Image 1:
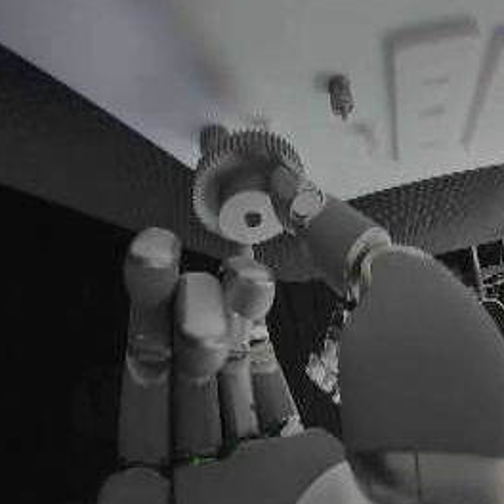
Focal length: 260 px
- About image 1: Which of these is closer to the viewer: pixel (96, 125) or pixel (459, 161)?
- Pixel (96, 125).
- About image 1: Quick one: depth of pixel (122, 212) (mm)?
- 281 mm.
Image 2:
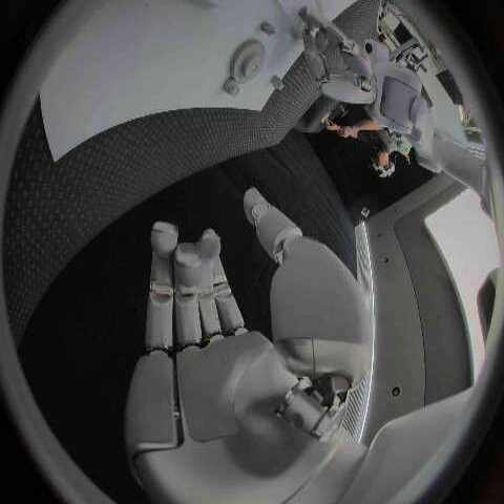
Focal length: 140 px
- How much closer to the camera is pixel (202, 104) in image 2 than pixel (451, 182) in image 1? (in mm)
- 74 mm.
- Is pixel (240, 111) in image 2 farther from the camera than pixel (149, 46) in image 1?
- Yes.
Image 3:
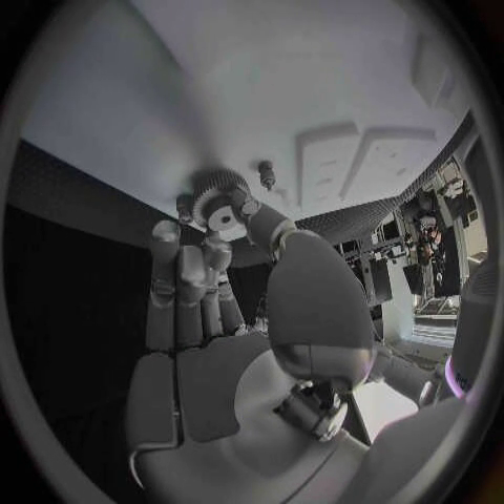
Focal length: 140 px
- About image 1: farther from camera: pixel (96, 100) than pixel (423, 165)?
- No.
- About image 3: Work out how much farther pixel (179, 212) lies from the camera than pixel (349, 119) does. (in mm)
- 64 mm.
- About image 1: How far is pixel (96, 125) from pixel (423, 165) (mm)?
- 276 mm.
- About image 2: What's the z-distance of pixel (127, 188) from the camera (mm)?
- 164 mm.
